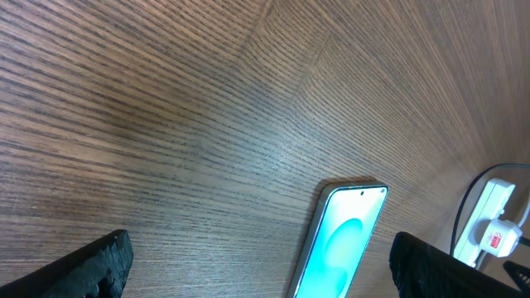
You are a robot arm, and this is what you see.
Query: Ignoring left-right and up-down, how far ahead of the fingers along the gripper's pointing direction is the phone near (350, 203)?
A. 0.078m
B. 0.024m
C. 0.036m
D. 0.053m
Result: A. 0.078m
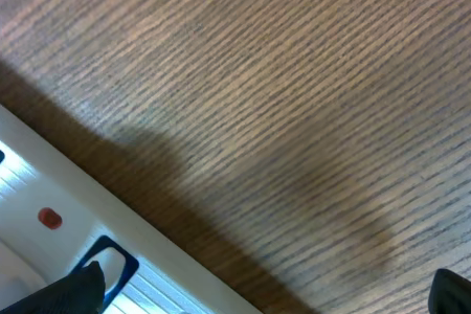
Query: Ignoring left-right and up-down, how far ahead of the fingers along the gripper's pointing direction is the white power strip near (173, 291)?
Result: 0.006m
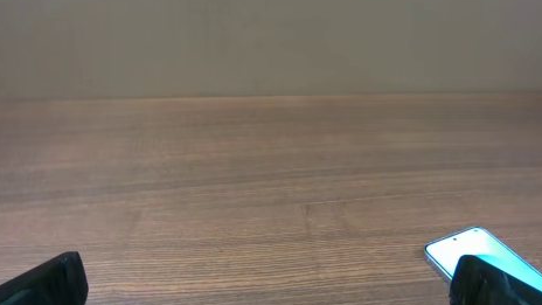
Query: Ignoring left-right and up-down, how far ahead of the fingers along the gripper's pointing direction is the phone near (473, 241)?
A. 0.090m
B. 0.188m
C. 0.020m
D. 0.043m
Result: B. 0.188m
